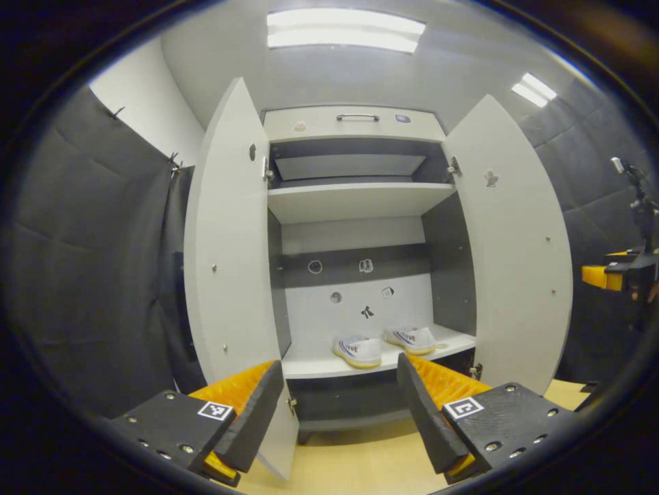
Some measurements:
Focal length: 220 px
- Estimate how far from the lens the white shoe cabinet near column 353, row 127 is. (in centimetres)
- 51cm
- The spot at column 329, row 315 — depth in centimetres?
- 68cm
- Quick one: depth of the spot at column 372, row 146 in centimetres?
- 56cm
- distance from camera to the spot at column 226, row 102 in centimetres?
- 22cm
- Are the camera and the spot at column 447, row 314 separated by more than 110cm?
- no
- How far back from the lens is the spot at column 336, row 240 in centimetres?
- 72cm
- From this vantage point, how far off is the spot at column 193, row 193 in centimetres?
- 19cm
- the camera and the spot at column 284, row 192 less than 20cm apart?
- no
